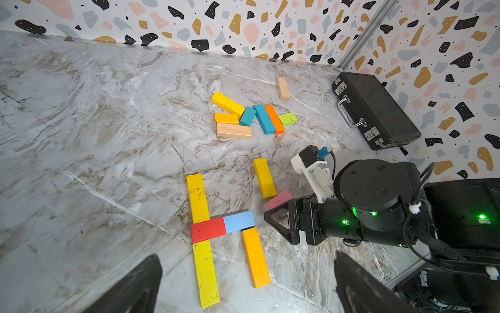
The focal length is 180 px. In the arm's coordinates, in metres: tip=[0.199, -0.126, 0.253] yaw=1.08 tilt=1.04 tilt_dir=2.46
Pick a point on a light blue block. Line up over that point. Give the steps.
Light blue block: at (237, 222)
Going straight down, the gripper lands at: (203, 271)
Offset right in the image ≈ 0.053 m
Offset up in the image ≈ 0.076 m
Image right, in the arm's axes = (cos(yaw), sin(yaw)) = (cos(1.08), sin(1.08)) = (0.471, 0.882)
Image up, in the arm's axes = (-sin(yaw), cos(yaw)) = (-0.882, 0.471)
Move = offset right × image right + offset up × image up = 0.053 × (0.471, 0.882) + 0.076 × (-0.882, 0.471) = (-0.042, 0.083) m
Goal = tip + move = (0.199, -0.126) + (-0.042, 0.083) = (0.157, -0.043) m
Length of the move = √((-0.042)² + 0.083²) = 0.093 m
Lined up before the move (within 0.02 m)? 0.093 ≥ 0.02, so no
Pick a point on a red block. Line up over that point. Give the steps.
Red block: at (209, 229)
Going straight down, the gripper lands at: (203, 271)
Offset right in the image ≈ 0.003 m
Offset up in the image ≈ 0.060 m
Image right, in the arm's axes = (cos(yaw), sin(yaw)) = (cos(1.08), sin(1.08)) = (0.471, 0.882)
Image up, in the arm's axes = (-sin(yaw), cos(yaw)) = (-0.882, 0.471)
Move = offset right × image right + offset up × image up = 0.003 × (0.471, 0.882) + 0.060 × (-0.882, 0.471) = (-0.052, 0.031) m
Goal = tip + move = (0.199, -0.126) + (-0.052, 0.031) = (0.147, -0.095) m
Length of the move = √((-0.052)² + 0.031²) = 0.061 m
Lined up before the move (within 0.02 m)? 0.061 ≥ 0.02, so no
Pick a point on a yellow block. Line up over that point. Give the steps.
Yellow block: at (256, 259)
Going straight down, the gripper lands at: (203, 271)
Offset right in the image ≈ 0.091 m
Offset up in the image ≈ 0.018 m
Image right, in the arm's axes = (cos(yaw), sin(yaw)) = (cos(1.08), sin(1.08)) = (0.471, 0.882)
Image up, in the arm's axes = (-sin(yaw), cos(yaw)) = (-0.882, 0.471)
Move = offset right × image right + offset up × image up = 0.091 × (0.471, 0.882) + 0.018 × (-0.882, 0.471) = (0.027, 0.089) m
Goal = tip + move = (0.199, -0.126) + (0.027, 0.089) = (0.226, -0.037) m
Length of the move = √(0.027² + 0.089²) = 0.093 m
Lined up before the move (within 0.02 m)? 0.093 ≥ 0.02, so no
